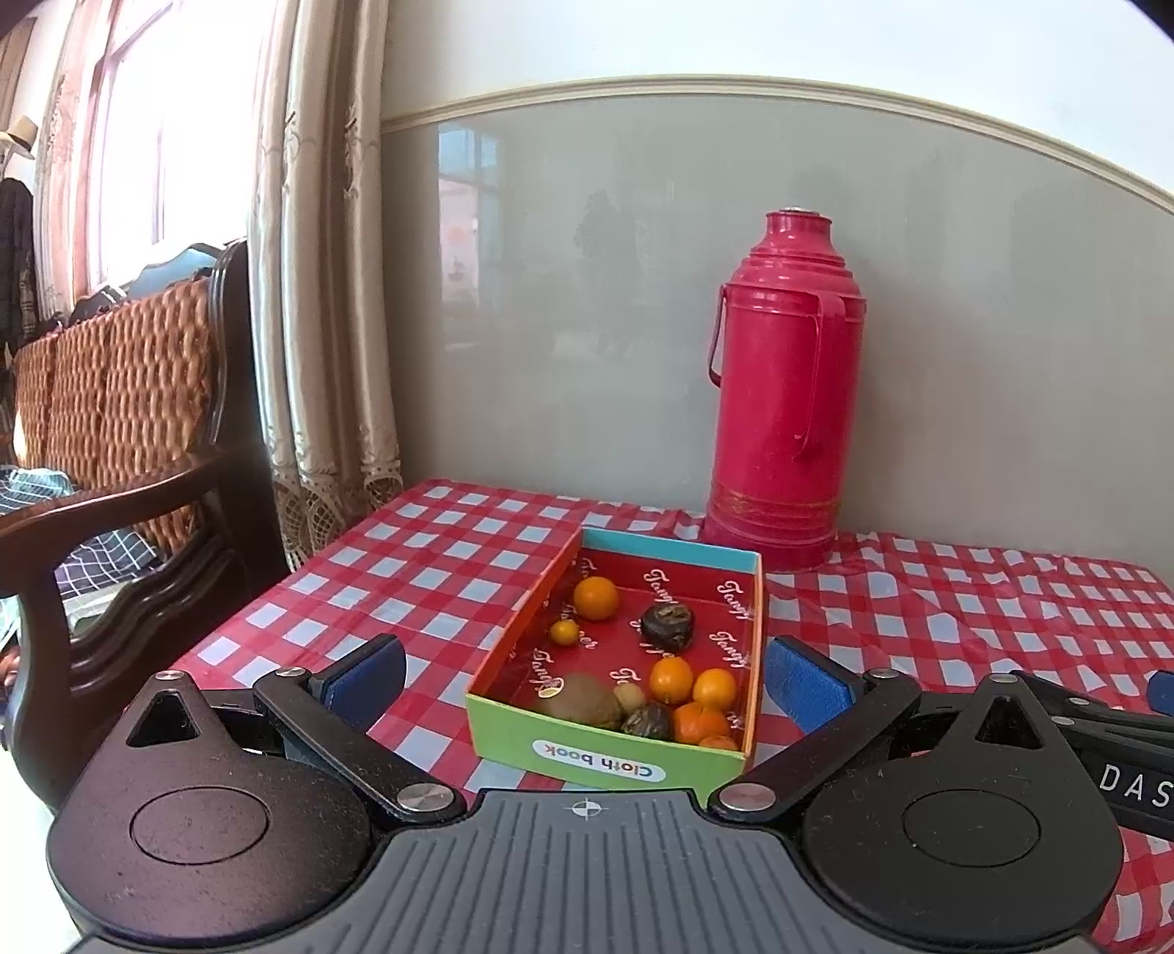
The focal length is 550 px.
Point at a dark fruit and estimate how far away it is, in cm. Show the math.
Location: (666, 624)
Edges: (640, 628), (693, 628)
Span in pixels = 693 - 640 = 53 px
Real span ≈ 4.1 cm
Distance = focal length · real span / span in pixels = 550 · 4.1 / 53 = 42.5 cm
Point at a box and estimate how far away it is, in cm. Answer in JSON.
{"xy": [715, 581], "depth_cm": 47.9}
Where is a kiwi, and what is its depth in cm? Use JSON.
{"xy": [585, 700], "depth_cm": 31.8}
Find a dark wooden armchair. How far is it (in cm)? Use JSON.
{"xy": [140, 398], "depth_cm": 75.2}
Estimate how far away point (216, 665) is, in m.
0.366
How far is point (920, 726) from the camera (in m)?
0.080
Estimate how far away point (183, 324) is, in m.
0.691
